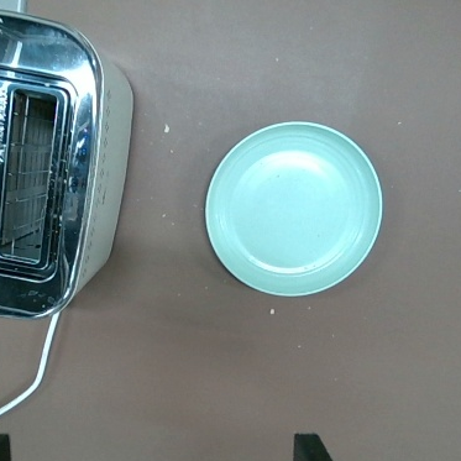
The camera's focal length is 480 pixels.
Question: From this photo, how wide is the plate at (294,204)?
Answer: Approximately 19.7 cm.

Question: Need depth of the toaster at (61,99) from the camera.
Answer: Approximately 37.4 cm.

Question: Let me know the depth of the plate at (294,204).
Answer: Approximately 55.8 cm.

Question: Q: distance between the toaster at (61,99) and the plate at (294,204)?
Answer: Approximately 29.7 cm.

